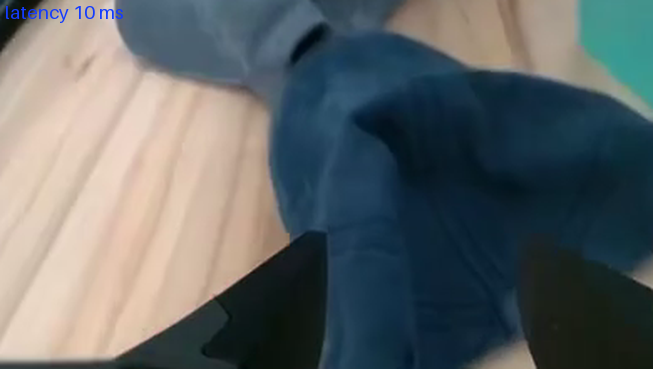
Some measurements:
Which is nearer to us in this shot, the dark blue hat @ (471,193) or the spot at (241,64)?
The dark blue hat @ (471,193).

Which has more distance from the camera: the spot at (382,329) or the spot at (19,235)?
The spot at (19,235).

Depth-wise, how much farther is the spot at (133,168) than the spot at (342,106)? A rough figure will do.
8 centimeters.

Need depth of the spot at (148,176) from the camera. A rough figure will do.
32 centimeters.

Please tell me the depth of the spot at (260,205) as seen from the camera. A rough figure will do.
29 centimeters.

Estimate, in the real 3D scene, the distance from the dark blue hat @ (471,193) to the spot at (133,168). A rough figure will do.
20 centimeters.

